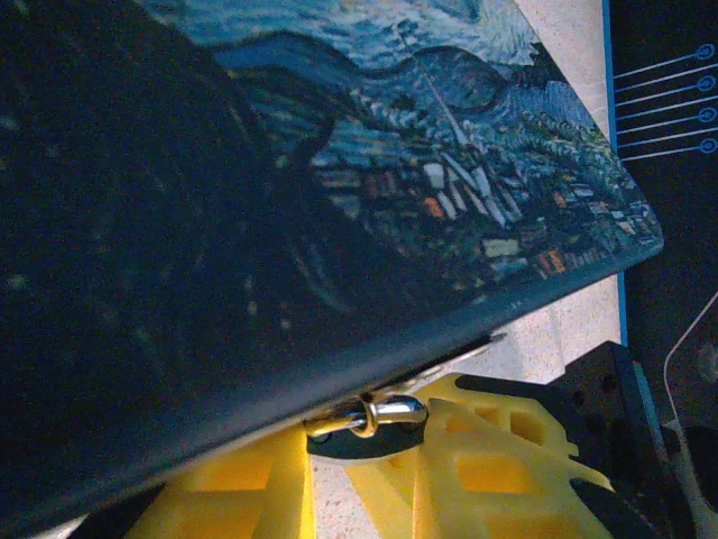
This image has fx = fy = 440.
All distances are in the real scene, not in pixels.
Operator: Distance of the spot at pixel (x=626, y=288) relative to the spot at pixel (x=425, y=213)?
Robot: 64.8 centimetres
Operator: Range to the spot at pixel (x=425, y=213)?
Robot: 6.4 centimetres
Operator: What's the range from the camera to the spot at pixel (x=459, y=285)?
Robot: 6.1 centimetres
